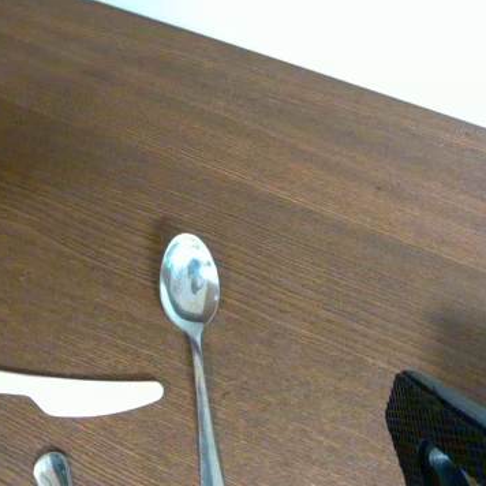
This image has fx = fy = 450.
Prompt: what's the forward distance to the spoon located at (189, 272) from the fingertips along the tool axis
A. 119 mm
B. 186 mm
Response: B

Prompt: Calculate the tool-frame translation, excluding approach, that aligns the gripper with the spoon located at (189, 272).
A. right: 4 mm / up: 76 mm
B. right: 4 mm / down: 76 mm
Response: B

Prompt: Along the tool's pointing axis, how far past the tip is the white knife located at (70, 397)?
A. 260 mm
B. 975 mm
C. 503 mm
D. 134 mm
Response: D

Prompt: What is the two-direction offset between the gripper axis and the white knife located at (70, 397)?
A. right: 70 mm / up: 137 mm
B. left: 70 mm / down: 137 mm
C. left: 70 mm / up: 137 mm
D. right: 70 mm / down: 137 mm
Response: B

